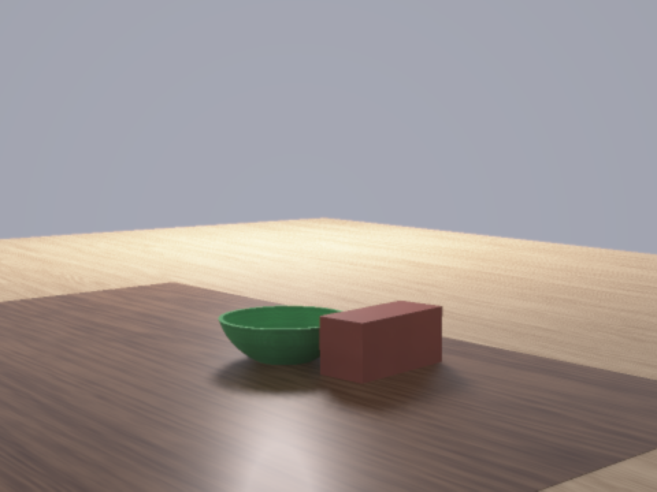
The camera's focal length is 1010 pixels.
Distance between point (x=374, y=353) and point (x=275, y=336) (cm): 7
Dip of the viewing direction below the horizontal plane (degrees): 6
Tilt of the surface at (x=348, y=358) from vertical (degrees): 0
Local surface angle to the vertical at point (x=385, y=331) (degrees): 0
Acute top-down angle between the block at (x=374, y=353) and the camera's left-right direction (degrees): 47
